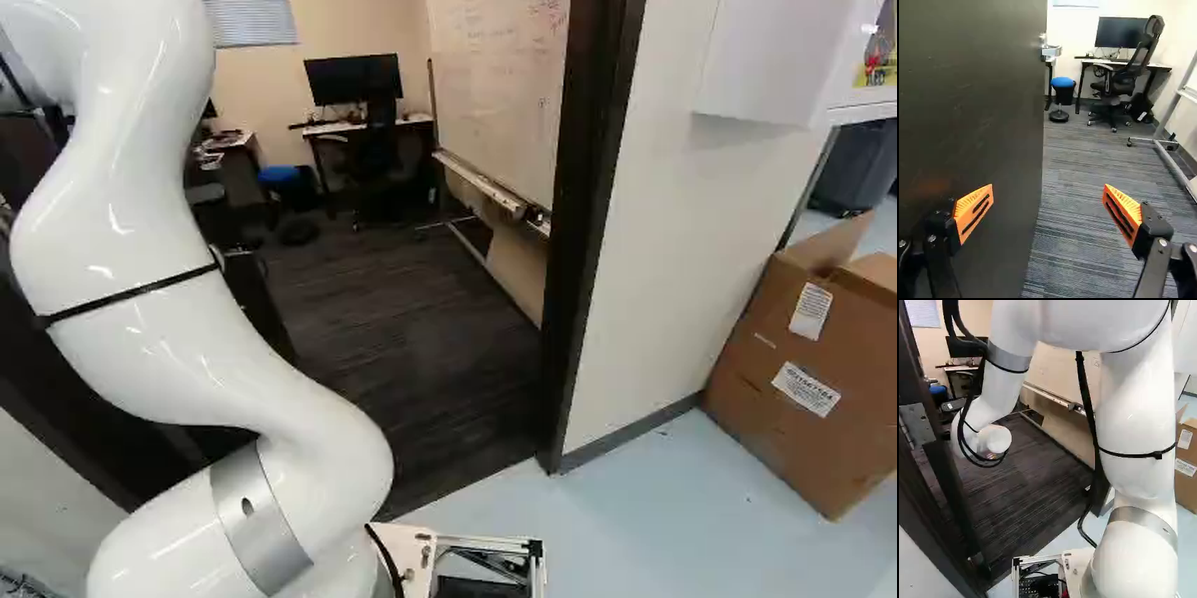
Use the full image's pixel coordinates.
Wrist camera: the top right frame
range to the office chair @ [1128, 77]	1.912 m
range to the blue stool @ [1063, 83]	2.007 m
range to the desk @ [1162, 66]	2.158 m
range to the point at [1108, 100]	2.213 m
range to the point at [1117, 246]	0.931 m
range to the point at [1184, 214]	1.137 m
